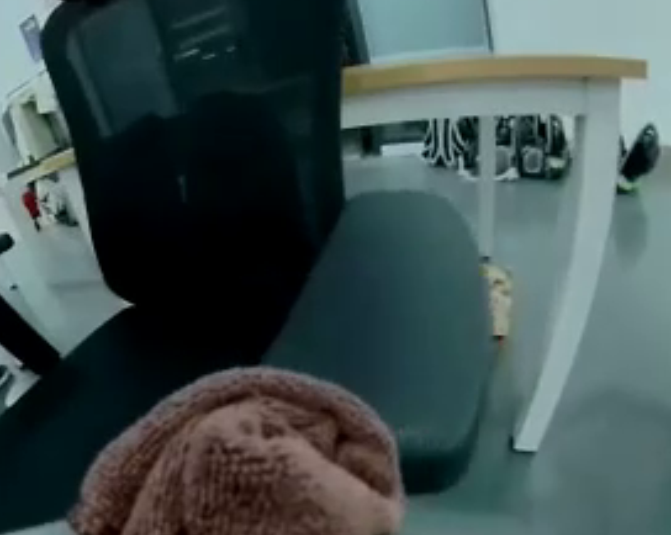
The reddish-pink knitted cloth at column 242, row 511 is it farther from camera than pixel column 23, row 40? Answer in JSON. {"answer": false}
